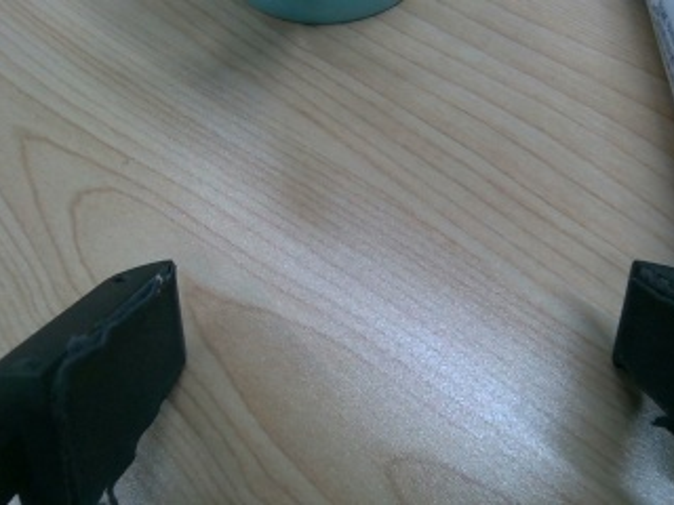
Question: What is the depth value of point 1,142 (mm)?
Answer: 129 mm.

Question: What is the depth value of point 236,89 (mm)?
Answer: 134 mm.

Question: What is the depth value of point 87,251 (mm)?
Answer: 112 mm.

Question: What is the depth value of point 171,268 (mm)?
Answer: 86 mm.

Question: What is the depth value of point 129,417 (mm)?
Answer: 71 mm.

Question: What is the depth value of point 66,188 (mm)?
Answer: 121 mm.

